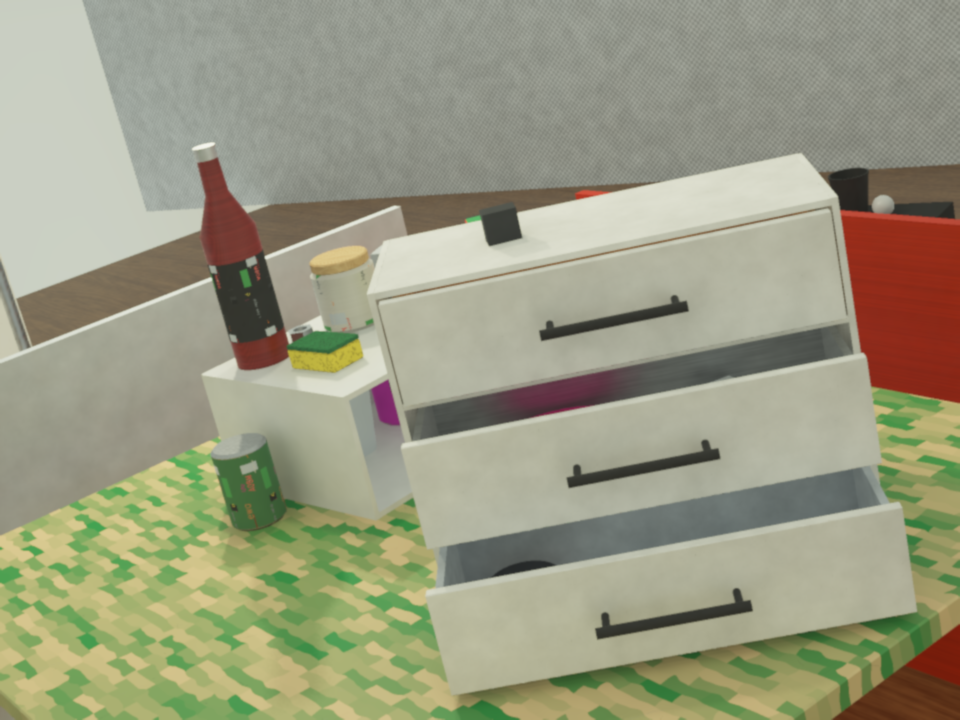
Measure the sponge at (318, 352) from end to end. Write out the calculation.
True span ~ 9.9 cm
Endpoints: (288, 352), (362, 352)
Span in the image = 362 - 288 = 74 px
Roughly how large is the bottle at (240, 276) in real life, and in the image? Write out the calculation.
True span ~ 30.3 cm
Endpoints: (203, 145), (266, 366)
Span in the image = sqrt((266 - 203)**2 + (366 - 145)**2) = 230 px
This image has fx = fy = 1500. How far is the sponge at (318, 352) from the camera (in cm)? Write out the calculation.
Distance from the camera = focal length * true span / span in the image = 1500 * 9.9 / 74 = 200.7 cm
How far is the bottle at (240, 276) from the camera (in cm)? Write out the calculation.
Distance from the camera = focal length * true span / span in the image = 1500 * 30.3 / 230 = 197.6 cm
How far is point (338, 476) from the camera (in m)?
1.91
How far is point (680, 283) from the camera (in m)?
1.47
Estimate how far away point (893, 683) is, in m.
2.42
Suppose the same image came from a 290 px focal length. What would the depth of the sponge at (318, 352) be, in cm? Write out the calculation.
Distance from the camera = focal length * true span / span in the image = 290 * 9.9 / 74 = 38.8 cm
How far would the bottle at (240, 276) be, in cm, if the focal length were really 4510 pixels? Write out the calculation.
Distance from the camera = focal length * true span / span in the image = 4510 * 30.3 / 230 = 594.1 cm
